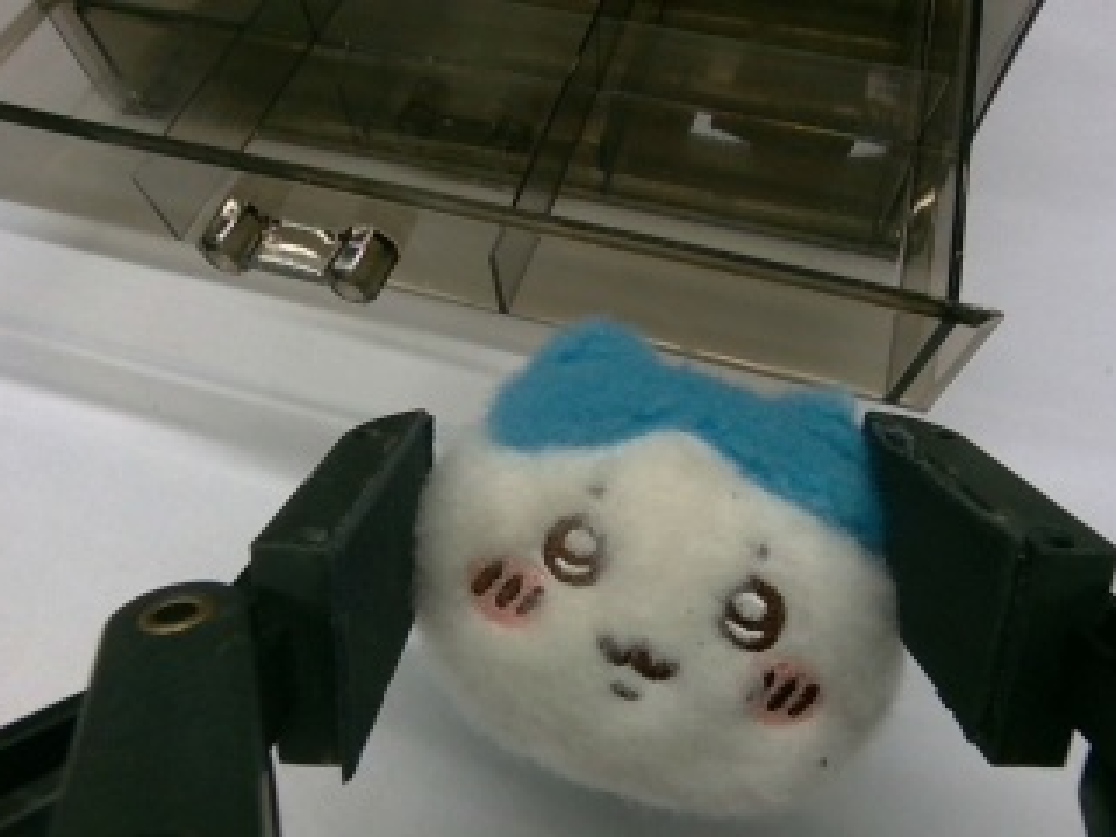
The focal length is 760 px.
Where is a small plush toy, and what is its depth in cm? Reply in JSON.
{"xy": [657, 594], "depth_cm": 7.0}
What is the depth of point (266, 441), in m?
0.17
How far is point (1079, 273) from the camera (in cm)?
19.2
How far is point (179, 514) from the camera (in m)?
0.16
